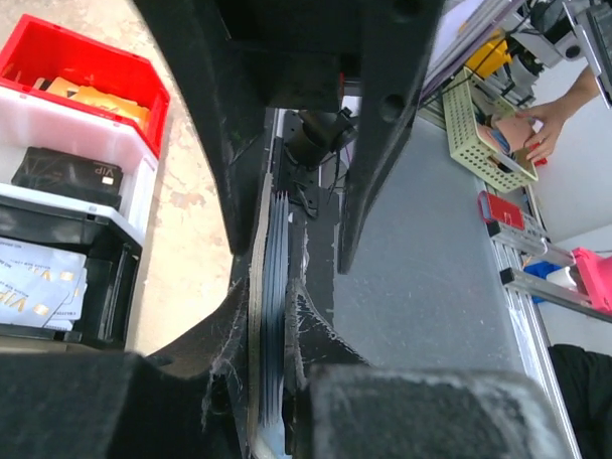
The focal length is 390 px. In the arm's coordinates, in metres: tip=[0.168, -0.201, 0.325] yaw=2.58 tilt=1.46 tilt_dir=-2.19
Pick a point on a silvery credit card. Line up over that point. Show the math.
Silvery credit card: at (9, 296)
Spot straight below the gripper: (144, 413)
Offset right in the picture ≈ -0.140 m
Offset up in the picture ≈ 0.084 m
Picture right, in the arm's axes = (cos(yaw), sin(yaw)) = (cos(2.58), sin(2.58)) = (-0.846, 0.533)
Picture up, in the arm's axes = (-sin(yaw), cos(yaw)) = (-0.533, -0.846)
Move = offset right × picture right + offset up × picture up = -0.140 × (-0.846, 0.533) + 0.084 × (-0.533, -0.846) = (0.074, -0.146) m
Target = tip + move = (0.168, -0.201) + (0.074, -0.146) = (0.242, -0.347) m
Distance to move = √(0.074² + (-0.146)²) = 0.164 m
Lined up already (within 0.02 m)? 0.164 ≥ 0.02, so no
